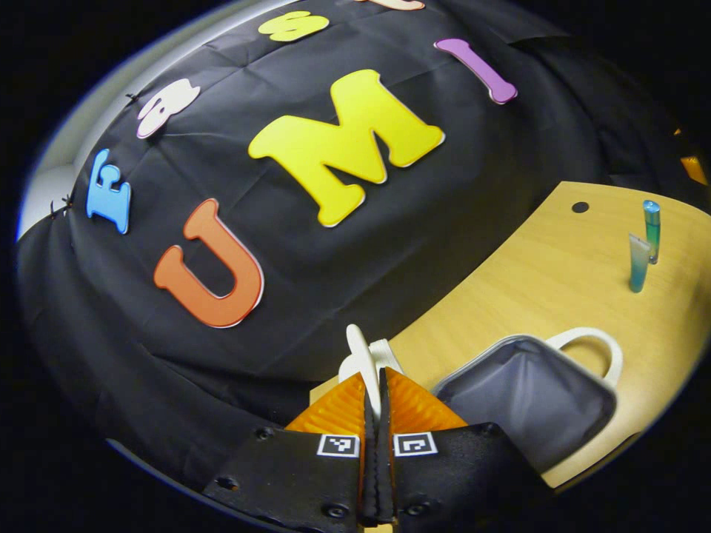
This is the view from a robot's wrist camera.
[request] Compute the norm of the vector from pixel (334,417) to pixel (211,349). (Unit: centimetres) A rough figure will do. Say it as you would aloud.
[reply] Sixty-seven centimetres.
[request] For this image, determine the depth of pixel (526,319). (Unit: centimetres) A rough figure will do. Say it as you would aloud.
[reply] Thirty-five centimetres.
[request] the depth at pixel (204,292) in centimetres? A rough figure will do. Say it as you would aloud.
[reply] Fifty-two centimetres.
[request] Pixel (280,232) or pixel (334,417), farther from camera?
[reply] Pixel (280,232).
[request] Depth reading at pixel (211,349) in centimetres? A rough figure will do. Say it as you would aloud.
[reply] Fifty-six centimetres.
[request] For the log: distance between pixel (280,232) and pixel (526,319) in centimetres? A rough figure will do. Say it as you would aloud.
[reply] Fifty-four centimetres.
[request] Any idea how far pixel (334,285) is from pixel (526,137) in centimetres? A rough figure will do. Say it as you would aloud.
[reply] Seventy-one centimetres.
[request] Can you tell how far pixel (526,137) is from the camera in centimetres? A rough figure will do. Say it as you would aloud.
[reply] Forty-four centimetres.
